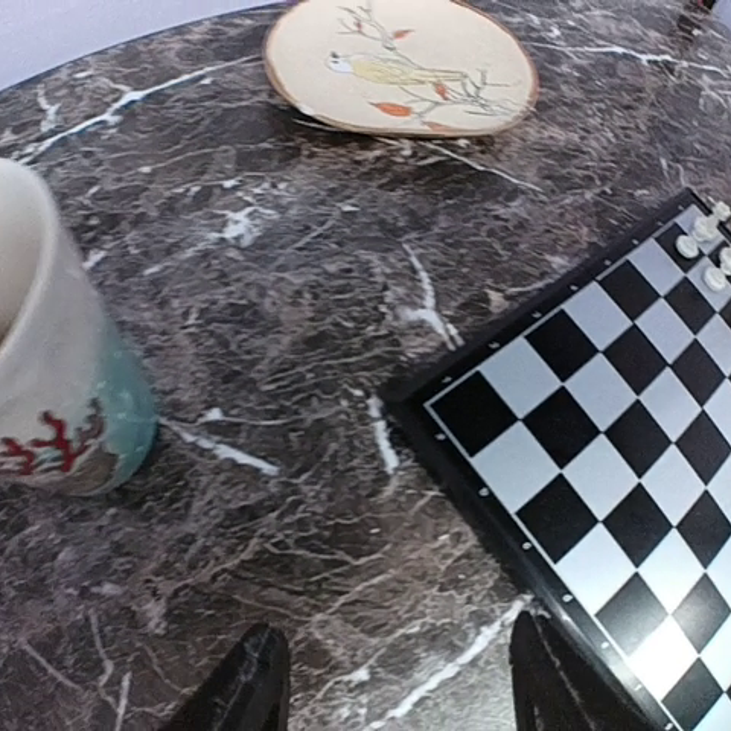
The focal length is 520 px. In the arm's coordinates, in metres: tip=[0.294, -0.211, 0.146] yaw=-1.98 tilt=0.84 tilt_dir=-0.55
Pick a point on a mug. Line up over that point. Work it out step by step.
Mug: pixel (34, 396)
Where the gripper would land: (355, 609)
Error right in the picture ≈ -0.097 m
Error up in the picture ≈ 0.056 m
Picture right, in the arm's axes = (cos(yaw), sin(yaw)) = (cos(-1.98), sin(-1.98)) = (-0.398, -0.917)
Picture up, in the arm's axes = (-sin(yaw), cos(yaw)) = (0.917, -0.398)
Move = error right × picture right + error up × picture up = -0.097 × (-0.398, -0.917) + 0.056 × (0.917, -0.398) = (0.090, 0.067) m
Target = tip + move = (0.294, -0.211) + (0.090, 0.067) = (0.384, -0.144) m
Distance to move = √(0.090² + 0.067²) = 0.112 m
Lined up before the move (within 0.02 m)? 0.112 ≥ 0.02, so no
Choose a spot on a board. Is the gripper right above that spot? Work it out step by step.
Board: pixel (620, 442)
Where the gripper would land: (355, 609)
Error right in the picture ≈ 0.131 m
Error up in the picture ≈ 0.073 m
Picture right, in the arm's axes = (cos(yaw), sin(yaw)) = (cos(-1.98), sin(-1.98)) = (-0.398, -0.917)
Picture up, in the arm's axes = (-sin(yaw), cos(yaw)) = (0.917, -0.398)
Move = error right × picture right + error up × picture up = 0.131 × (-0.398, -0.917) + 0.073 × (0.917, -0.398) = (0.015, -0.149) m
Target = tip + move = (0.294, -0.211) + (0.015, -0.149) = (0.309, -0.360) m
Distance to move = √(0.015² + (-0.149)²) = 0.150 m
Lined up (within 0.02 m)? 0.150 ≥ 0.02, so no
